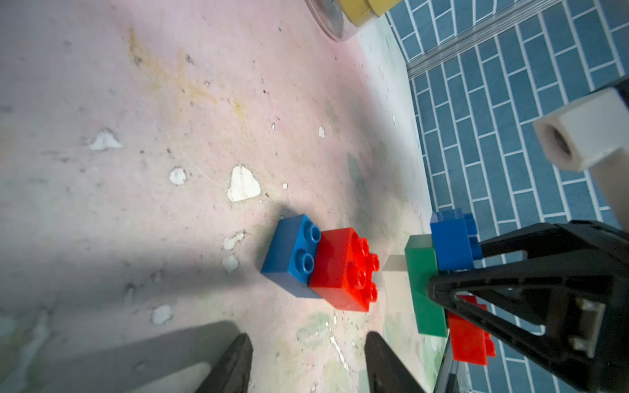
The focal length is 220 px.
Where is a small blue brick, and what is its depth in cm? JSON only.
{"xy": [289, 262], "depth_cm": 10.2}
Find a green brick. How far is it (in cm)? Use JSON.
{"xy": [420, 254], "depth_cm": 15.5}
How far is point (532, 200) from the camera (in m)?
0.527
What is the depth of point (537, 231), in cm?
14.9
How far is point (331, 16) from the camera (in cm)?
20.4
